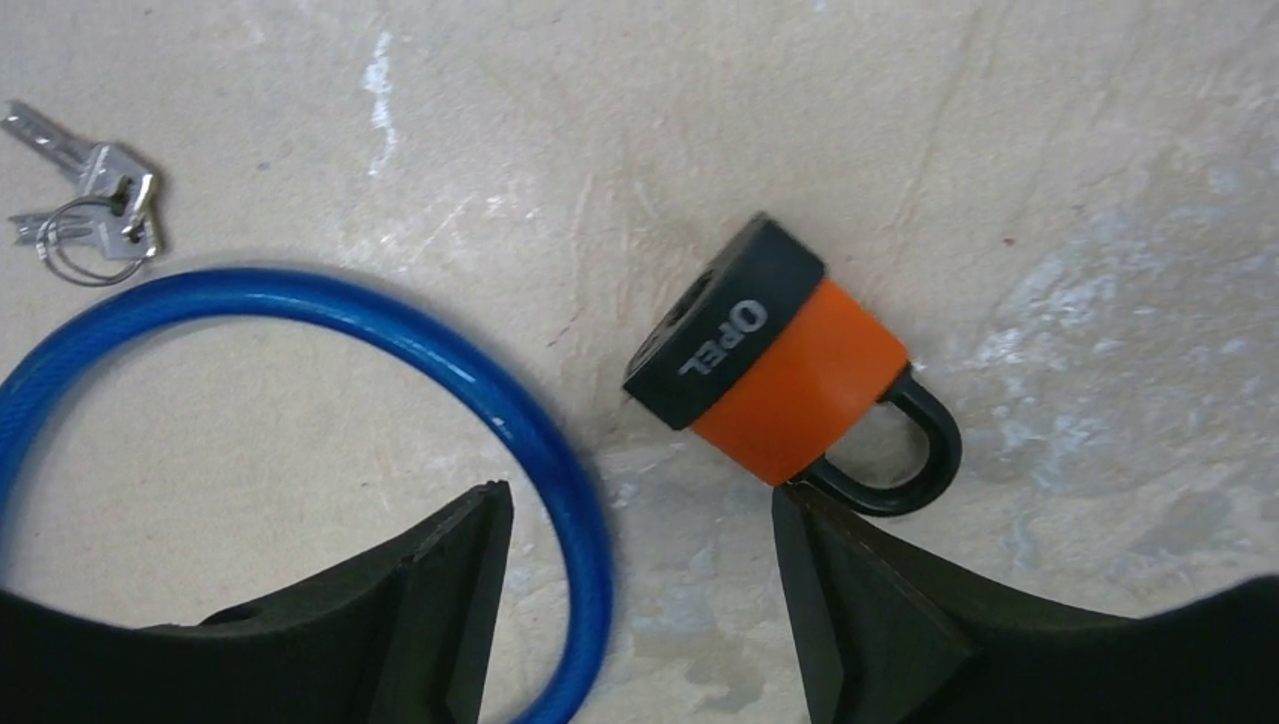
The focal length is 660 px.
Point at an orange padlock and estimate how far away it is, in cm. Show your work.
Position in the image: (765, 365)
Edges: (751, 470), (873, 319)
Span in the image = √((873 - 751)² + (470 - 319)²) = 194 px
Actual span ≈ 4.0 cm
Depth = focal length × actual span / span in the image = 660 × 4.0 / 194 = 13.6 cm
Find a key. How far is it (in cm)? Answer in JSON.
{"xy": [104, 166], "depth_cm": 15.6}
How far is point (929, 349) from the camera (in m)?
0.145
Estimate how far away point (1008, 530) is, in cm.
15.7
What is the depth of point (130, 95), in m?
0.152
